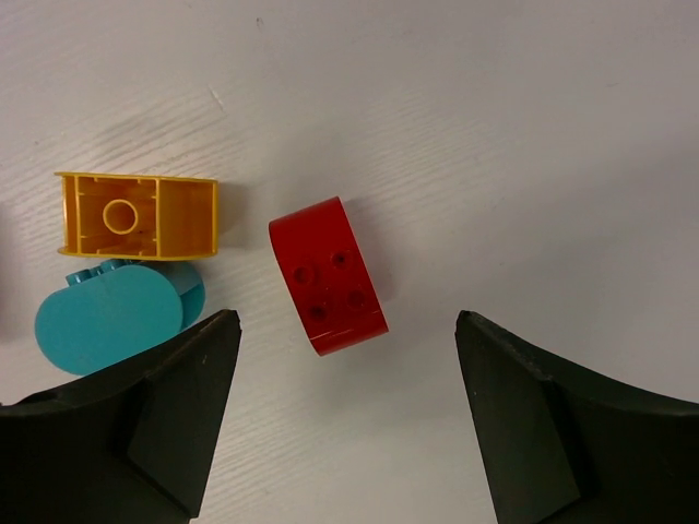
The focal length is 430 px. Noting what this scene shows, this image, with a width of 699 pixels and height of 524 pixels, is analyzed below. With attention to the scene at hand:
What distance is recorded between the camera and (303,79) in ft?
0.626

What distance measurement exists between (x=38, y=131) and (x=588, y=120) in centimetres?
25.0

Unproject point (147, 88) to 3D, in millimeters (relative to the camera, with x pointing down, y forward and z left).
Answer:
(-76, 190, 88)

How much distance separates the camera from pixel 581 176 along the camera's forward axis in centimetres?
20.0

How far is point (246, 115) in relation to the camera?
19.2cm

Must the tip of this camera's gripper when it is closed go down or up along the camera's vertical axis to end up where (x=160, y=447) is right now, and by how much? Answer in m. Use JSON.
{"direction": "down", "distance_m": 0.019}

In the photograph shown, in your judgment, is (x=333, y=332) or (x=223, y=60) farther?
(x=223, y=60)

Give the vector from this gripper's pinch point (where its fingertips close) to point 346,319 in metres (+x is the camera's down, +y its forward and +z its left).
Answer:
(0.002, 0.018, 0.000)

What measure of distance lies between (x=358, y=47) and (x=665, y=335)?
0.204 metres

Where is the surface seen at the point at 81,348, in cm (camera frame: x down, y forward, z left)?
(3.6, 17.4, 10.8)

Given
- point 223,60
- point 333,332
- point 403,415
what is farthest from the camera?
point 403,415

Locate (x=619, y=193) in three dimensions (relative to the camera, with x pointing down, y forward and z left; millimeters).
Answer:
(-31, 202, -130)

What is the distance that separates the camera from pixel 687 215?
0.670ft

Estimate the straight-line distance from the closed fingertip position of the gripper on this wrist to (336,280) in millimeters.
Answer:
22

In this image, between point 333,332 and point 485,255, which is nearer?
point 333,332

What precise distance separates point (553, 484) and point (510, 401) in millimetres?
22

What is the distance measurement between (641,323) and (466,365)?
5.28 inches

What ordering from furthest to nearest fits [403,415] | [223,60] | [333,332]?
1. [403,415]
2. [223,60]
3. [333,332]

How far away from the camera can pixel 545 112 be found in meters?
0.195

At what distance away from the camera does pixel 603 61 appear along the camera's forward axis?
0.632ft

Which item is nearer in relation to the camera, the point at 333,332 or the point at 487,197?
the point at 333,332

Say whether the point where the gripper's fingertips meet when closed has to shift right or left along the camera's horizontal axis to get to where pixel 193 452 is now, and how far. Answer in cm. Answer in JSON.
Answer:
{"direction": "left", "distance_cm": 3.9}

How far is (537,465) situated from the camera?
0.082m

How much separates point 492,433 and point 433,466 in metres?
0.126

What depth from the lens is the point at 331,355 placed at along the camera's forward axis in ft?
0.688

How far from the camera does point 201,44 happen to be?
7.38 inches

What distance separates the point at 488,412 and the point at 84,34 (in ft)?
0.716
